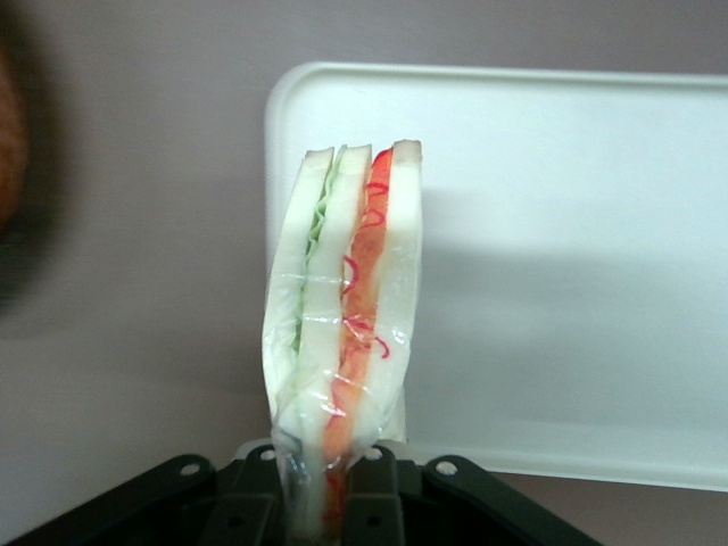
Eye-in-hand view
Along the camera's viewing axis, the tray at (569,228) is 278 mm out.
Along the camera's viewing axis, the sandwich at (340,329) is 125 mm out.
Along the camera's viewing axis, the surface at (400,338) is 126 mm out.
